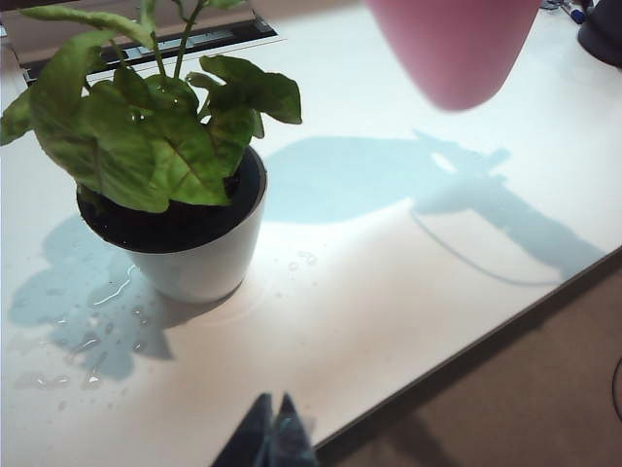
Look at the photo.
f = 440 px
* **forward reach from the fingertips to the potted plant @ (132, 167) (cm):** 12.5
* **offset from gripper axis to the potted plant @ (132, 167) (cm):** 7.7 left, 0.8 up
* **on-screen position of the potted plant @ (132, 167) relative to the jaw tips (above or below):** above
